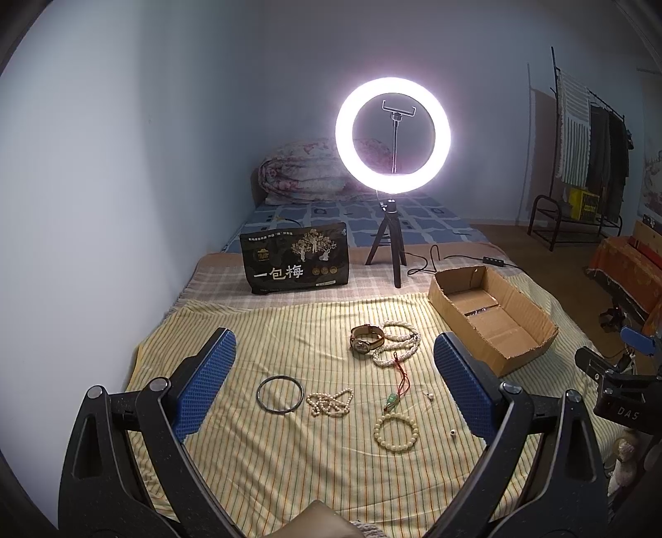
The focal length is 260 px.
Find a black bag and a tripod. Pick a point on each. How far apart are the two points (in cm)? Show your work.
Black bag: at (281, 258), depth ~ 55.8 cm
Tripod: at (392, 219), depth ~ 58.0 cm
Gap in the image plane ~ 26.8 cm
Depth gap = 58.0 - 55.8 = 2.2 cm
Straight-line distance = sqrt(gap in the image plane**2 + depth gap**2) = sqrt(26.8**2 + 2.2**2) = 26.9 cm
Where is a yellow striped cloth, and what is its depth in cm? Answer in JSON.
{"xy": [265, 466], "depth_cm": 23.5}
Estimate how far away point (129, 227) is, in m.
0.381
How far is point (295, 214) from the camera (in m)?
1.152
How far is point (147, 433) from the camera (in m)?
0.043
